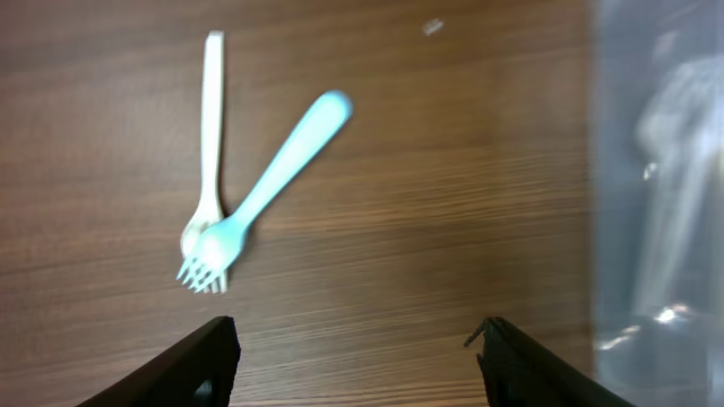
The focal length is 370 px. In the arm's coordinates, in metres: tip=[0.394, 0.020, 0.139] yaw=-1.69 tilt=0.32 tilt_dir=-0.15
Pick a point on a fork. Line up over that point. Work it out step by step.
Fork: at (220, 244)
Spot straight below the gripper: (359, 223)
Gap right in the picture ≈ -0.086 m
Gap up in the picture ≈ -0.011 m
Picture right, in the arm's axes = (cos(yaw), sin(yaw)) = (cos(-1.69), sin(-1.69)) = (-0.119, -0.993)
Picture up, in the arm's axes = (-sin(yaw), cos(yaw)) = (0.993, -0.119)
Move = gap right × picture right + gap up × picture up = -0.086 × (-0.119, -0.993) + (-0.011) × (0.993, -0.119) = (-0.001, 0.087) m
New position = tip + move = (0.394, 0.020) + (-0.001, 0.087) = (0.393, 0.107) m
Distance to move = √((-0.001)² + 0.087²) = 0.087 m
Lined up before the move (within 0.02 m)? 0.087 ≥ 0.02, so no
